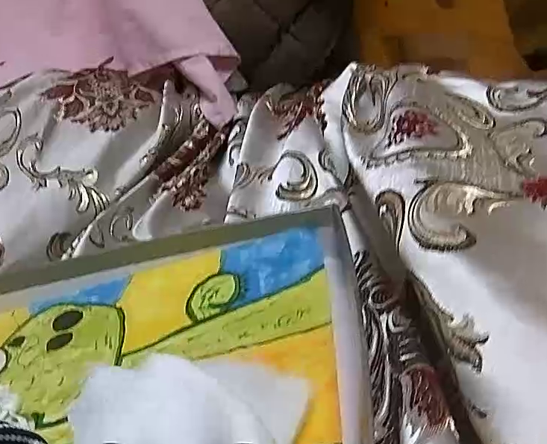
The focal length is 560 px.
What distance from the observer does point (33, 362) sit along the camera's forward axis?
0.33 meters

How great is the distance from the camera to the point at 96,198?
0.51 m

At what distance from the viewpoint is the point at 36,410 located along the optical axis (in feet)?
0.92

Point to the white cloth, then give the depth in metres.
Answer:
(185, 440), 0.138 metres

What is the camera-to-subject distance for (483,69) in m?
0.42

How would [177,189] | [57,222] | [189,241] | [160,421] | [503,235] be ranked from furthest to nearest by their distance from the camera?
[177,189] → [57,222] → [189,241] → [503,235] → [160,421]

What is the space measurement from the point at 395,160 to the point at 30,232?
0.34 meters

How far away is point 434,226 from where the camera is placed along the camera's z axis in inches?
9.27

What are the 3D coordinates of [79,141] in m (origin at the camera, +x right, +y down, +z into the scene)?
(-0.198, -0.089, 0.551)

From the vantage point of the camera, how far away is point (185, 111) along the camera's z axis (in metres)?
0.61

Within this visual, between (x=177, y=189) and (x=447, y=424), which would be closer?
(x=447, y=424)

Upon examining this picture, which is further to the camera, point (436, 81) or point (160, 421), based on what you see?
point (436, 81)

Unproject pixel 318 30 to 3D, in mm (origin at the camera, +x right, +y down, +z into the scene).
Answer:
(59, -228, 632)

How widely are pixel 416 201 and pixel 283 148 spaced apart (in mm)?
236

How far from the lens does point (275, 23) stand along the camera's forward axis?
0.64m

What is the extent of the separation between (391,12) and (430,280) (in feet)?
1.37

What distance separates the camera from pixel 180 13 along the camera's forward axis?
0.65m

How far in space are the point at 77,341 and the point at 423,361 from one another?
0.749ft
